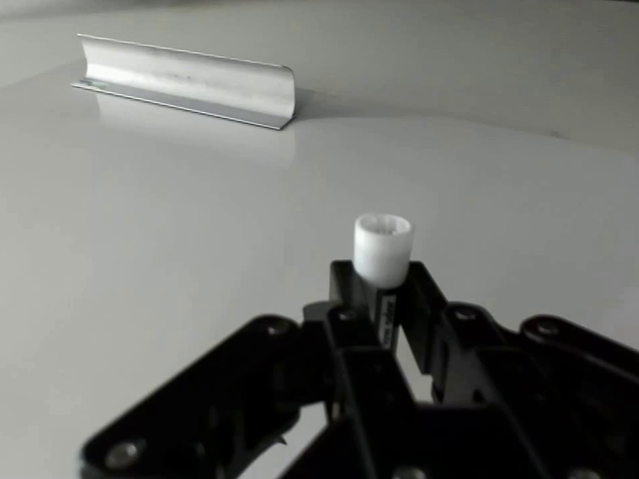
Compare the depth of the point at [537, 24] and the point at [201, 100]. Which is farther?

the point at [537, 24]

How far from the camera would you say the point at [571, 196] is? Use centimeters.

roughly 41.8 centimeters

how far away is the point at [478, 36] from the point at [571, 196]
Use centimeters.

roughly 52.9 centimeters

Find the depth of the point at [478, 36]. Use centimeters.

roughly 84.5 centimeters

What distance separates the point at [268, 152] from the camera? Use centimeters.

roughly 47.1 centimeters

Taking 40 centimeters as the threshold, is the point at [482, 72] beyond it from the camera?

yes

What's the depth to the point at [64, 303]? Use centimeters.

roughly 30.1 centimeters

